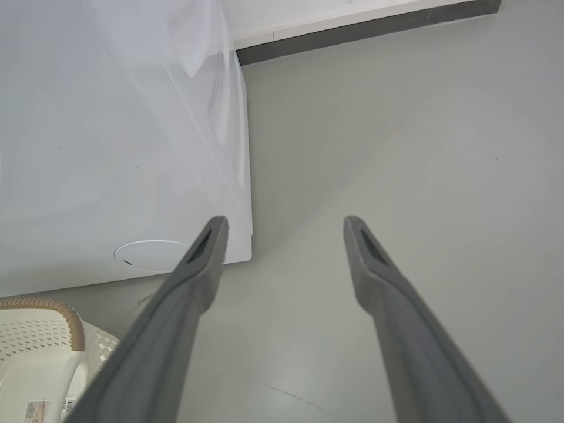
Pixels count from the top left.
Prompt: the depth at pixel (379, 122)? No need to be exact.
Response: 595 millimetres

Prompt: the depth at pixel (310, 351)? No need to be exact.
Response: 392 millimetres

Prompt: the depth at pixel (271, 271)? No need to be exact.
Response: 463 millimetres

Prompt: the depth at pixel (529, 238)? No need to be exact.
Response: 416 millimetres

